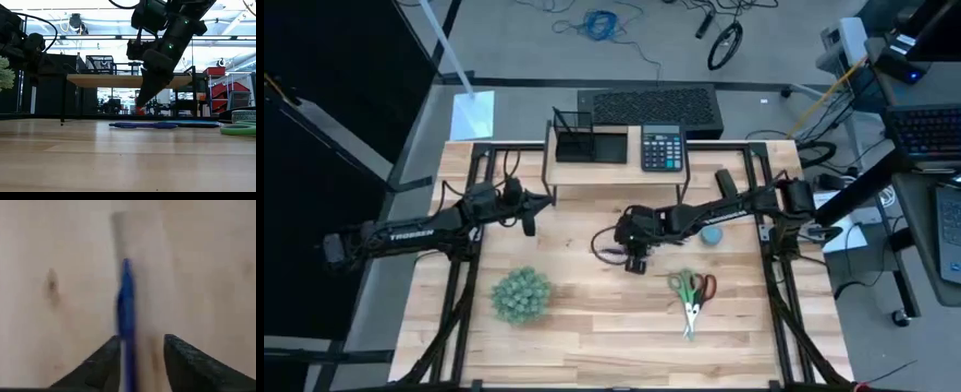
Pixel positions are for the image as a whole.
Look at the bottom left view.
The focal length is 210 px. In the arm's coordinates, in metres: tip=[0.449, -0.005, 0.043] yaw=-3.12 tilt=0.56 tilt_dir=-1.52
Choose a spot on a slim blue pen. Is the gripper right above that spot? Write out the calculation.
Slim blue pen: pixel (125, 306)
Going straight down, the gripper lands at: (137, 343)
Error right in the image: about -0.008 m
Error up in the image: about 0.028 m
Image right, in the arm's axes = (cos(yaw), sin(yaw)) = (cos(-3.12), sin(-3.12)) = (-1.000, -0.022)
Image up, in the arm's axes = (-sin(yaw), cos(yaw)) = (0.022, -1.000)
Move = error right * image right + error up * image up = -0.008 * (-1.000, -0.022) + 0.028 * (0.022, -1.000) = (0.009, -0.028) m
Target = tip + move = (0.449, -0.005) + (0.009, -0.028) = (0.458, -0.033) m
Distance to move = sqrt(0.009^2 + (-0.028)^2) = 0.029 m
Lined up (within 0.02 m)? 0.029 >= 0.02, so no
